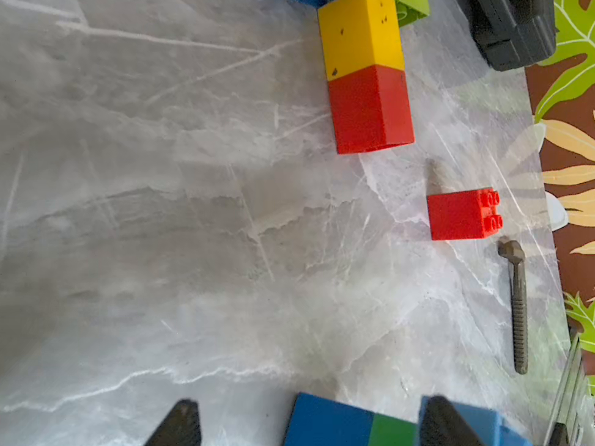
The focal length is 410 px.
To center the gripper on the yellow brick located at x=359, y=18, go left or right? Tell me briefly.
Answer:
Horizontally, the yellow brick located at x=359, y=18 is offset from the gripper to the right.
Current distance from fingertips to the blue brick located at x=327, y=440 (inches)? Tell me briefly.
Answer:
Right now, the blue brick located at x=327, y=440 is 3.2 in from the gripper tips.
What distance separates the yellow brick located at x=359, y=18 from the camera (inches)? Tell me briefly.
Answer:
The yellow brick located at x=359, y=18 lies at roughly 8.3 in from the camera.
